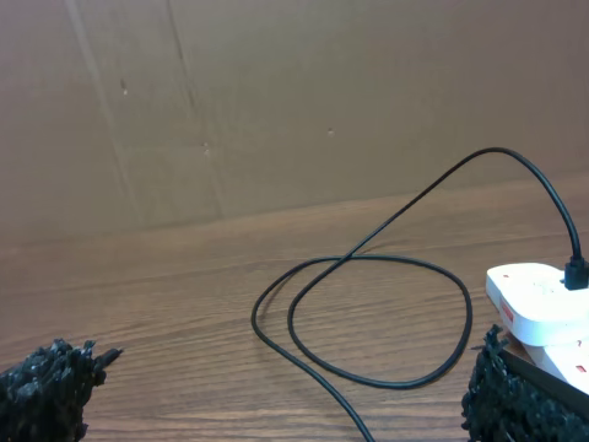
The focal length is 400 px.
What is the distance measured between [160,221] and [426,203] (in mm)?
431

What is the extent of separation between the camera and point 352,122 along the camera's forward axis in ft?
1.932

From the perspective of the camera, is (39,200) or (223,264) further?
(39,200)

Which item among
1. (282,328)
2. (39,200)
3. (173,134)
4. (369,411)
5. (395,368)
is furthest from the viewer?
(39,200)

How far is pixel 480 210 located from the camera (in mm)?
538

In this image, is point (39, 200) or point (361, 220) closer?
point (361, 220)

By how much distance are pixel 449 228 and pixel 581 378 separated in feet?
0.862

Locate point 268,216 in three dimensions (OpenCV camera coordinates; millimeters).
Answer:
(-42, -7, 636)

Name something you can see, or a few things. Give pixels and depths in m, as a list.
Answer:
- cardboard wall (261, 100): 0.583 m
- charger (468, 312): 0.367 m
- socket (582, 332): 0.284 m

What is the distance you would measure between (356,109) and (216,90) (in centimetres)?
20.7

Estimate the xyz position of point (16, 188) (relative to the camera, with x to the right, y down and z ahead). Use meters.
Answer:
(-0.475, -0.055, 0.661)

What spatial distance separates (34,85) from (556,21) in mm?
741

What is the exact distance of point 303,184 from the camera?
0.633 metres

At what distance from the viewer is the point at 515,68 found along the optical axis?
1.798 feet

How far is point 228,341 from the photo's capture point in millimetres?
384

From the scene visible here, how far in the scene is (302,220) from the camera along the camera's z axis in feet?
1.982

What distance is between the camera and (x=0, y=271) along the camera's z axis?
0.623 m

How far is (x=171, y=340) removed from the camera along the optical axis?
0.401 meters
